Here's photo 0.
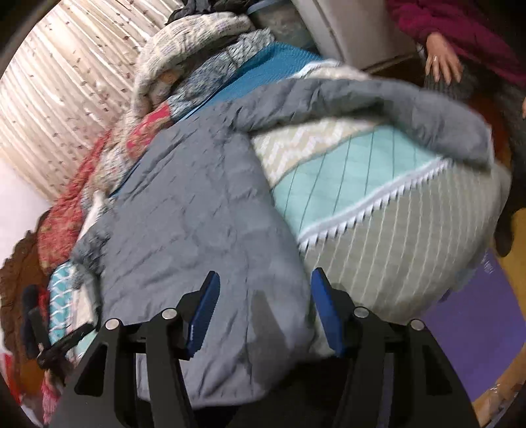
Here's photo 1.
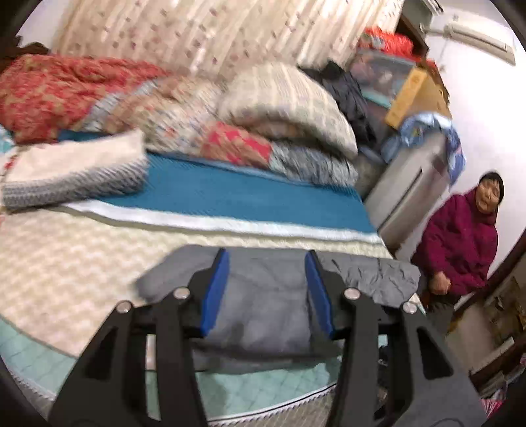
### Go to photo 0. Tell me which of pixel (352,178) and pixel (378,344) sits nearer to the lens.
pixel (378,344)

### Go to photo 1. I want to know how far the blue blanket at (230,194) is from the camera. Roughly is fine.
about 57 cm

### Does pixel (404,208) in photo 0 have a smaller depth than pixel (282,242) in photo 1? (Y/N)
Y

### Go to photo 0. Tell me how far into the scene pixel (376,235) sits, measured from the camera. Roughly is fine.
about 17 cm

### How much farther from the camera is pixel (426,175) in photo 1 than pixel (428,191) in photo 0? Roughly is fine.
53 cm

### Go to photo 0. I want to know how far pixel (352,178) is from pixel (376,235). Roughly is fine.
about 7 cm

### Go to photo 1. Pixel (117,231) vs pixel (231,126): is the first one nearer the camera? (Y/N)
Y

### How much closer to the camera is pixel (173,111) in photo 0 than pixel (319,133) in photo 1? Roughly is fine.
15 cm

